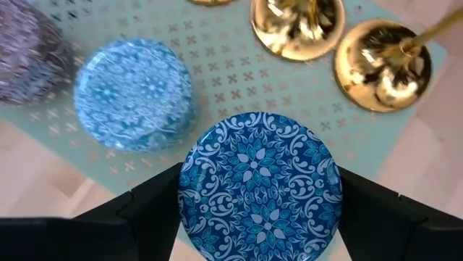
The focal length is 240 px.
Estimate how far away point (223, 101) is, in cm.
16.3
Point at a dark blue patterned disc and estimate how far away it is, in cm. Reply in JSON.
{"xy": [260, 184], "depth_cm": 8.6}
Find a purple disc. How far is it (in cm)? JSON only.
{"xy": [25, 51], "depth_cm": 12.4}
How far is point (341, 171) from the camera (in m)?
0.095
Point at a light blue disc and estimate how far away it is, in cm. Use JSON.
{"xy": [132, 95], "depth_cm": 12.1}
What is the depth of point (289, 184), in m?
0.085
